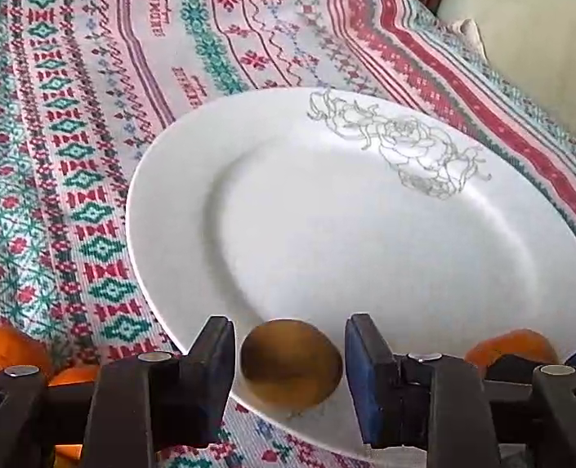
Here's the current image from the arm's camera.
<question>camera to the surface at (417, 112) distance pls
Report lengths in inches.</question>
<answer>Around 12.7 in.</answer>
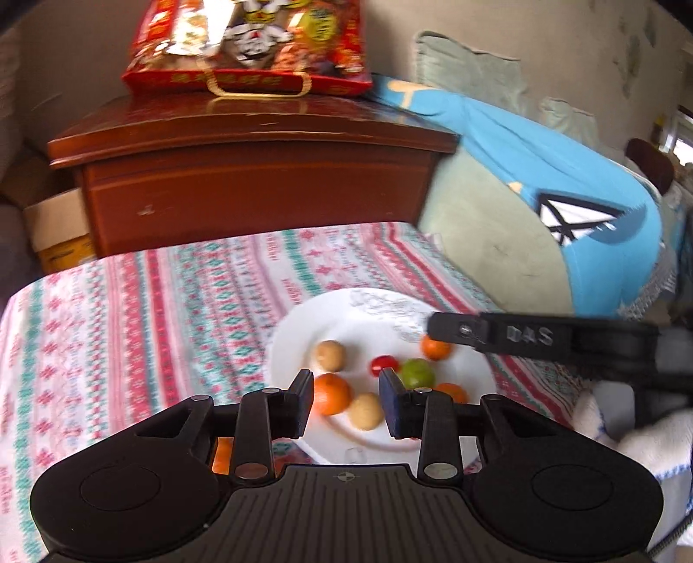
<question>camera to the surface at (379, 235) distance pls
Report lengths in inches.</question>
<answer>Around 17.5 in.</answer>
